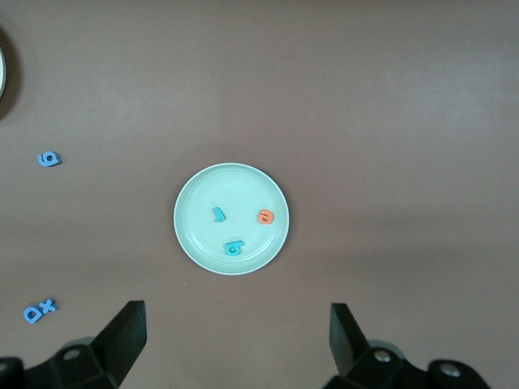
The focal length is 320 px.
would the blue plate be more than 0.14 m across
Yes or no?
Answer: yes
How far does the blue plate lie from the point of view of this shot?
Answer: approx. 0.559 m
